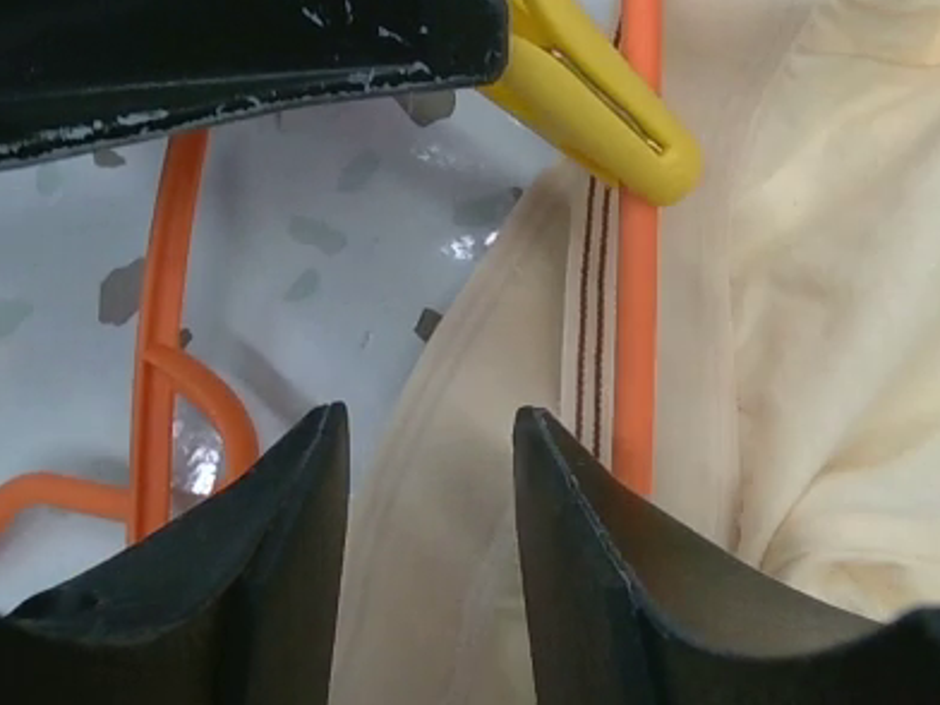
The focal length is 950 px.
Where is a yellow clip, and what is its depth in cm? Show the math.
Pixel: (569, 85)
Edge pixels: (504, 109), (596, 29)
Size in the image = sqrt((596 - 504)^2 + (109 - 29)^2) = 122 px
True size: about 1.8 cm
Depth = focal length * true size / size in the image = 950 * 1.8 / 122 = 14.0 cm
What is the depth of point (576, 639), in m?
0.082
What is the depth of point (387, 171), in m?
0.211
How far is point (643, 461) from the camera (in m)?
0.165
